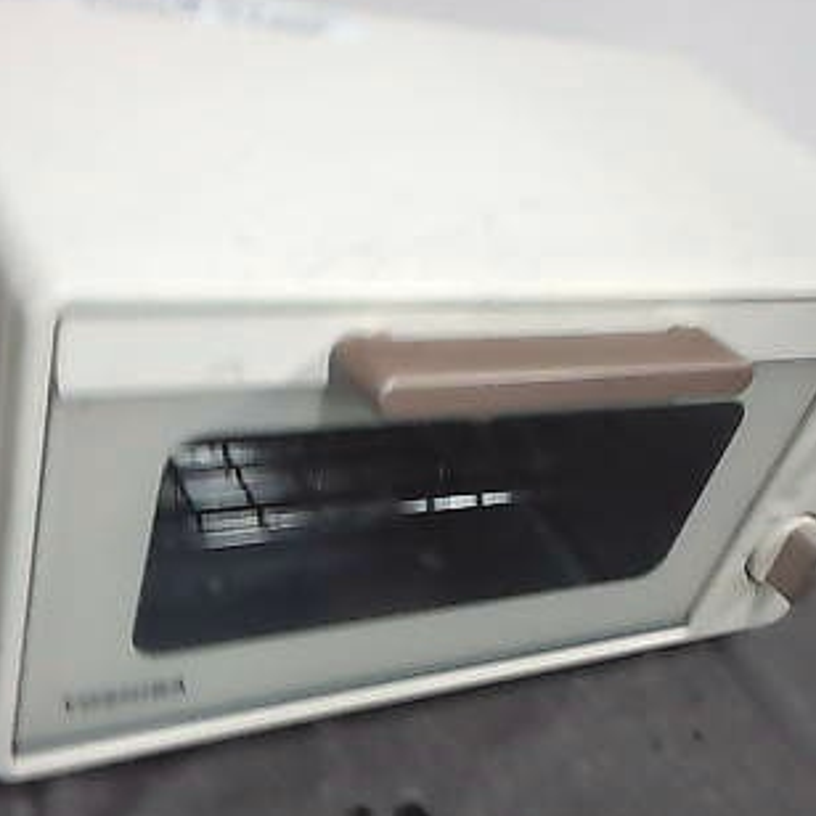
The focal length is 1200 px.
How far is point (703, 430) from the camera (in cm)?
44.1
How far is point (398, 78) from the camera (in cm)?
44.2
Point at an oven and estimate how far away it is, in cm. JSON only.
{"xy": [401, 207], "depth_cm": 35.7}
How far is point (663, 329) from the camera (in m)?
0.38
